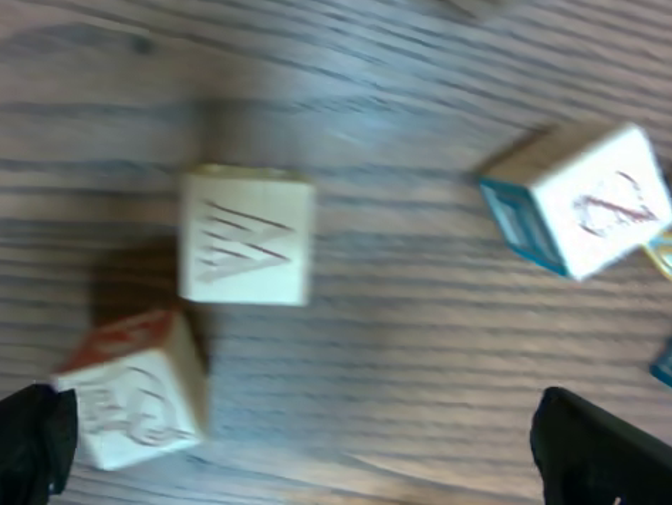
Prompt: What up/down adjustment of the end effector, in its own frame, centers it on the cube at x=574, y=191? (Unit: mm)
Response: 35 millimeters up.

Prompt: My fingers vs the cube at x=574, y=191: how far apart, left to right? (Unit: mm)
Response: 72 millimeters to the right.

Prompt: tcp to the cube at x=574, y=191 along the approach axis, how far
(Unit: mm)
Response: About 39 millimeters.

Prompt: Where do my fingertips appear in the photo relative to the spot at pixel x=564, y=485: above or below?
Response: Above.

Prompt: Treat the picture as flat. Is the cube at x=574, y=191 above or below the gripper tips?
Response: Above.

